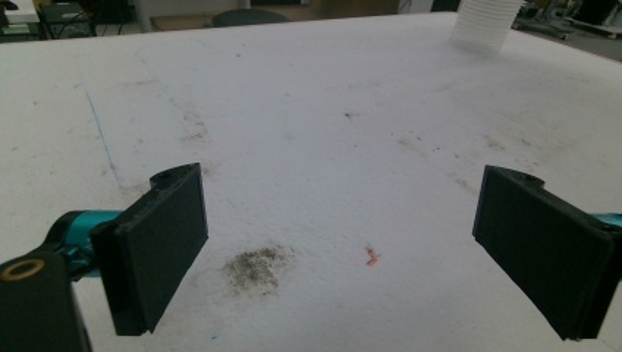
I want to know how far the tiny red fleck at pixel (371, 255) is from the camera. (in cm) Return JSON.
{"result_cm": 15.5}
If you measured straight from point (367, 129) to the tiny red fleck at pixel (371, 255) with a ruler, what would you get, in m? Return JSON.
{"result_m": 0.119}
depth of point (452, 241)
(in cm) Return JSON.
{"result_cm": 16.7}
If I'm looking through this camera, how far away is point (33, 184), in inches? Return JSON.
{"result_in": 6.6}
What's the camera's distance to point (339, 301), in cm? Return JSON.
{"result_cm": 13.5}
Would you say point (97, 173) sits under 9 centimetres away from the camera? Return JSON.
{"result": false}
